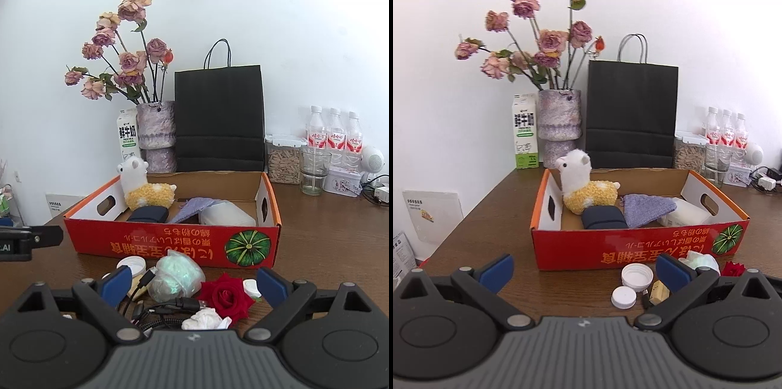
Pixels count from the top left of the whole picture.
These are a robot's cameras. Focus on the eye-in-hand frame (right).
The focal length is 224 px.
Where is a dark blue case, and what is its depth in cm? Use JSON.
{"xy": [602, 217], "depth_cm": 36.8}
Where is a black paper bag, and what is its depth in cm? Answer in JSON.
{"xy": [630, 113], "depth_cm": 57.3}
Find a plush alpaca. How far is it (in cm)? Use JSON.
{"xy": [584, 185], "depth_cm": 40.7}
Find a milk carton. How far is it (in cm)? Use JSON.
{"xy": [525, 134], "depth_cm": 63.9}
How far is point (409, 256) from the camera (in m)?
1.074
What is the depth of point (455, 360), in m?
0.037
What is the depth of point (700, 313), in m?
0.058
